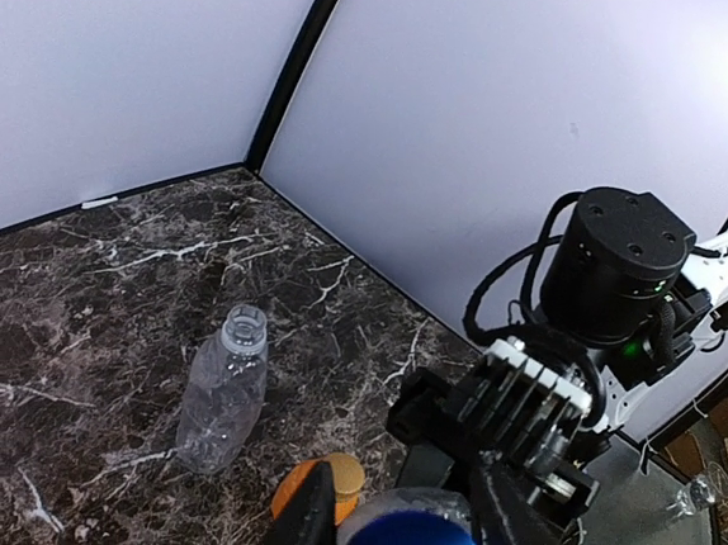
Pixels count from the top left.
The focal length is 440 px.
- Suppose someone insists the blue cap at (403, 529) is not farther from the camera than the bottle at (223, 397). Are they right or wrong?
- right
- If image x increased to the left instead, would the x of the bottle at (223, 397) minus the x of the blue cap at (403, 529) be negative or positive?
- positive
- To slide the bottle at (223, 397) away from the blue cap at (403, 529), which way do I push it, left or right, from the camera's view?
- left
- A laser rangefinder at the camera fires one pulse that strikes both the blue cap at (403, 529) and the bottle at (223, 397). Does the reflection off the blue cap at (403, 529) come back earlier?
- yes
